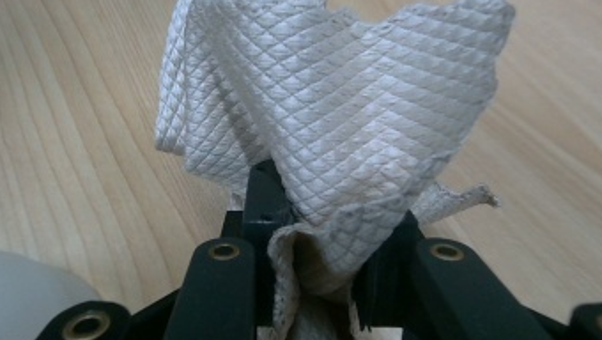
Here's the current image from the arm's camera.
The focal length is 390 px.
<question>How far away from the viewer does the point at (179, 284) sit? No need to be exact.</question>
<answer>0.15 metres</answer>
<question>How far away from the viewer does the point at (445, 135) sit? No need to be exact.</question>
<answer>0.07 metres</answer>
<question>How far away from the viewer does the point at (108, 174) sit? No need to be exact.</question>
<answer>0.17 metres</answer>
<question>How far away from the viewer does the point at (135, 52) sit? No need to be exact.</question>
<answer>0.20 metres</answer>
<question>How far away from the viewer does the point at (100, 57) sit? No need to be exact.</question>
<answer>0.20 metres</answer>
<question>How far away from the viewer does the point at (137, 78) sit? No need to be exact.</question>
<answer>0.19 metres</answer>
